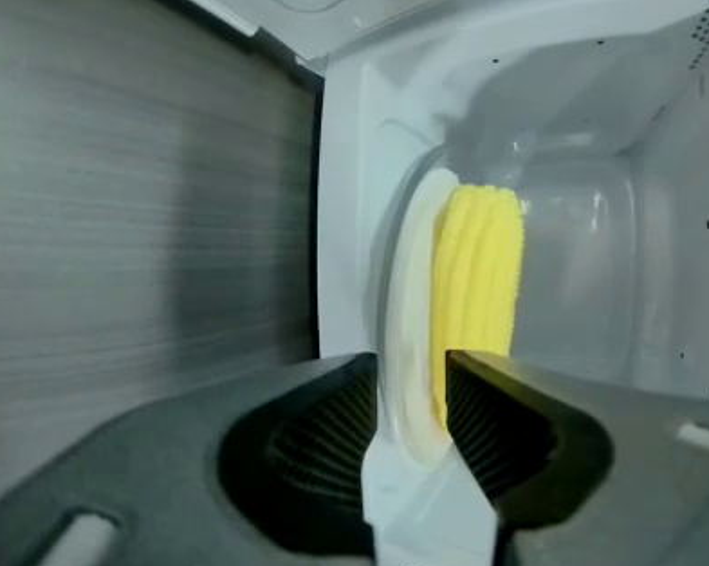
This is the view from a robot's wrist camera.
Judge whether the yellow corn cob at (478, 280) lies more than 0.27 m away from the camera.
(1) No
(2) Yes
(1) No
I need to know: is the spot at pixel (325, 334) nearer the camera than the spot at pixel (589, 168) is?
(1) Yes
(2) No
(1) Yes
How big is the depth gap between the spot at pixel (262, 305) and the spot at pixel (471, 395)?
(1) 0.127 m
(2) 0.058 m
(2) 0.058 m
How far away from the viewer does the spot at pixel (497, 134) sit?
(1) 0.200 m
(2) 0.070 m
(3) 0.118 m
(1) 0.200 m
